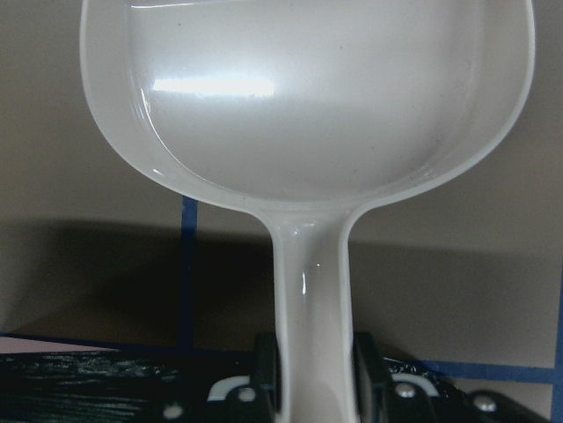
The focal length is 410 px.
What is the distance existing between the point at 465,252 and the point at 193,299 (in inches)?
6.77

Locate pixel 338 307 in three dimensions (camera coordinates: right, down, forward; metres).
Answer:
(0.020, 0.035, 0.150)

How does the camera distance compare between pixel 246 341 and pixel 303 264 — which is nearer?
pixel 303 264

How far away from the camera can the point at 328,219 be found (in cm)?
16.3

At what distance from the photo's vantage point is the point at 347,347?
0.143 m

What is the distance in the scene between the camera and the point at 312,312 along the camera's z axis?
153 millimetres

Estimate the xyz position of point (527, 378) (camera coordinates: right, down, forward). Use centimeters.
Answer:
(14.9, 10.2, 24.8)

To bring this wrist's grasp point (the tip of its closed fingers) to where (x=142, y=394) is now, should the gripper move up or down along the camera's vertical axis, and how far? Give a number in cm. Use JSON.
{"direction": "down", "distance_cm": 5.2}

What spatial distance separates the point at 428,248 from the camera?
0.251 meters

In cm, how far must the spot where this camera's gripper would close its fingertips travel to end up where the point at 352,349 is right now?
2.3

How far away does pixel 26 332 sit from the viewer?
10.73 inches

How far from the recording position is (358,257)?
0.834 feet

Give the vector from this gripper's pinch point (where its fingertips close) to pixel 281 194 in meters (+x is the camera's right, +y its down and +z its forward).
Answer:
(-0.013, -0.067, 0.062)

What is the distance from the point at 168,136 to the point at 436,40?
155mm

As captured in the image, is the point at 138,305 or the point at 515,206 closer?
the point at 515,206

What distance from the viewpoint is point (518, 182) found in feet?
0.802

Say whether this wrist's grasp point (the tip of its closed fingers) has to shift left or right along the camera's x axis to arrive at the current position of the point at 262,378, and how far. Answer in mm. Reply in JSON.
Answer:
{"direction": "left", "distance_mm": 18}

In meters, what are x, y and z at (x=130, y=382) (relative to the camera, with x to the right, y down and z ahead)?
(-0.094, 0.105, 0.250)

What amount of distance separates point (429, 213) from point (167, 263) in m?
0.168

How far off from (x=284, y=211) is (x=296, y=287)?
3.0 centimetres

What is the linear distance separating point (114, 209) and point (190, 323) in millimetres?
89

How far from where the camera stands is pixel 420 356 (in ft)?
0.831

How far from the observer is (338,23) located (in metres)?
0.224

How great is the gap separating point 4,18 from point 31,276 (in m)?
0.172

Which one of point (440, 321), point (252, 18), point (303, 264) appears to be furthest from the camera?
point (440, 321)

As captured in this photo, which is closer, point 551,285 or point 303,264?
point 303,264

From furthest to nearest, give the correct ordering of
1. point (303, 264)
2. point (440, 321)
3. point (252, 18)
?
1. point (440, 321)
2. point (252, 18)
3. point (303, 264)
